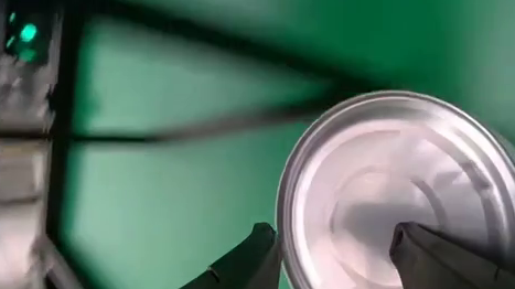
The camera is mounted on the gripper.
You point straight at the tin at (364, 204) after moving 7 millimetres to the right and 12 millimetres up.
